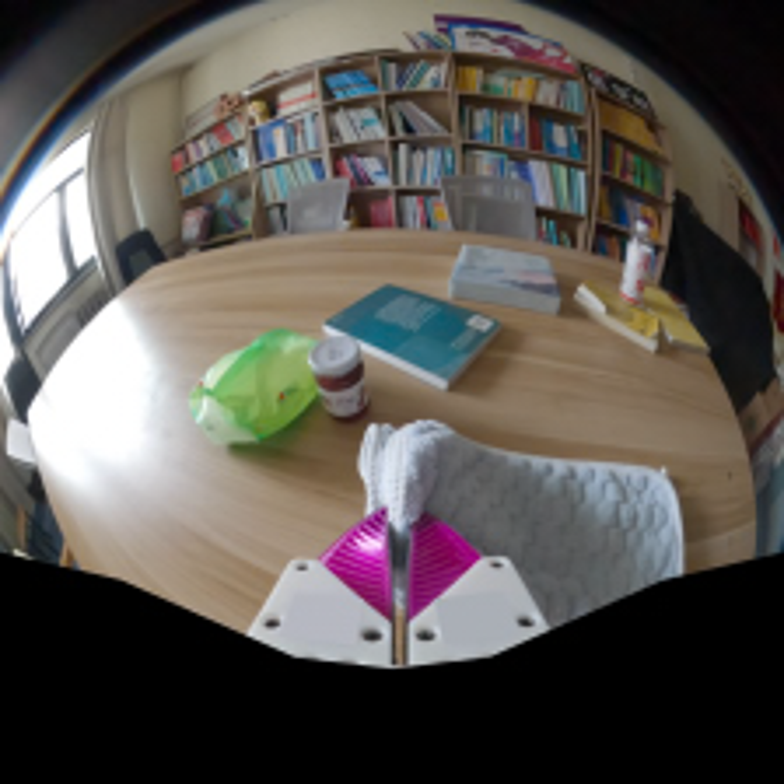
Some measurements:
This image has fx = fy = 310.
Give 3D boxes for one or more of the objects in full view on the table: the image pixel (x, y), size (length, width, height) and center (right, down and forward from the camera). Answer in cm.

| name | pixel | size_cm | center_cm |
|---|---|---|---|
| glass jam jar | [337, 365] | [5.3, 4.9, 9.3] | [-5.5, -0.5, 34.8] |

